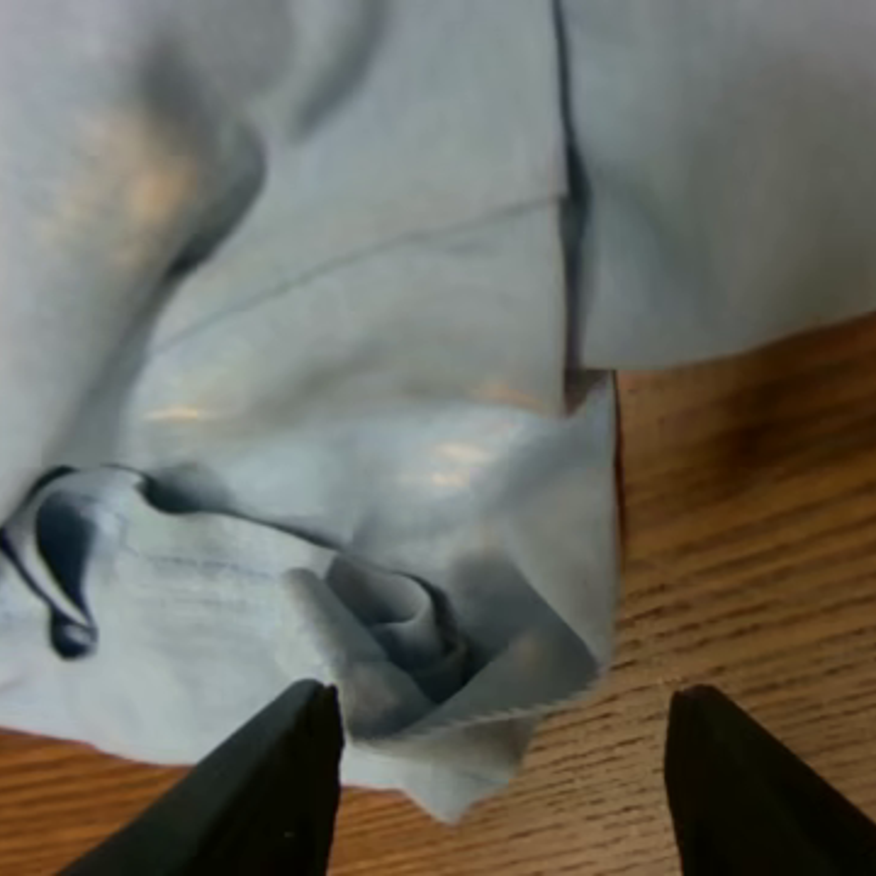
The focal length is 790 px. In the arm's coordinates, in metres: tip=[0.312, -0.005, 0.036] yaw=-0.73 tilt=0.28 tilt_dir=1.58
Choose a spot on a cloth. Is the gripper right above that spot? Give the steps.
Cloth: at (208, 268)
Spot straight below the gripper: (546, 594)
Gap right in the image ≈ -0.047 m
Gap up in the image ≈ 0.053 m
Image right, in the arm's axes = (cos(yaw), sin(yaw)) = (cos(-0.73), sin(-0.73)) = (0.745, -0.667)
Image up, in the arm's axes = (-sin(yaw), cos(yaw)) = (0.667, 0.745)
Move = gap right × image right + gap up × image up = -0.047 × (0.745, -0.667) + 0.053 × (0.667, 0.745) = (0.000, 0.071) m
Target = tip + move = (0.312, -0.005) + (0.000, 0.071) = (0.312, 0.066) m
Length of the move = √(0.000² + 0.071²) = 0.071 m
Lined up (within 0.02 m)? 0.071 ≥ 0.02, so no
